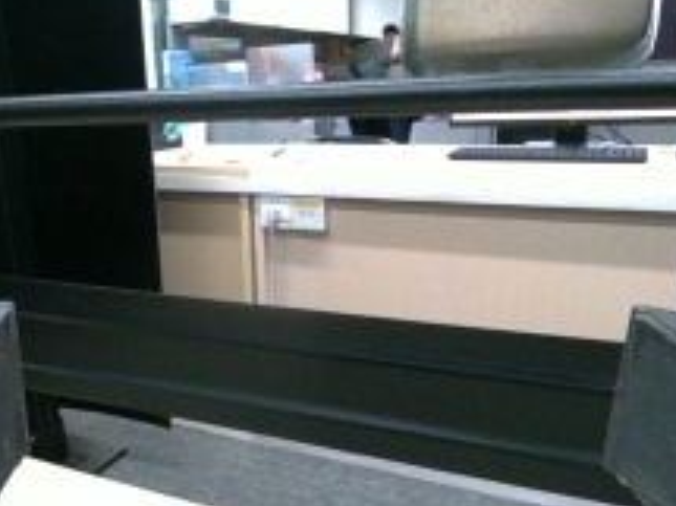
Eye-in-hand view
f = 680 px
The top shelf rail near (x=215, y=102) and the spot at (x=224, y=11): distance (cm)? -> 543.3cm
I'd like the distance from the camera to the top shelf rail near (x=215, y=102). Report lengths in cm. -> 15.1cm
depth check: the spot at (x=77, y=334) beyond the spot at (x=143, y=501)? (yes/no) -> no
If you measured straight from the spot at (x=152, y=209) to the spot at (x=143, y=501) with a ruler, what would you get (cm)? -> 112.6cm
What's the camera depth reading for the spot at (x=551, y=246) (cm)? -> 140.4cm
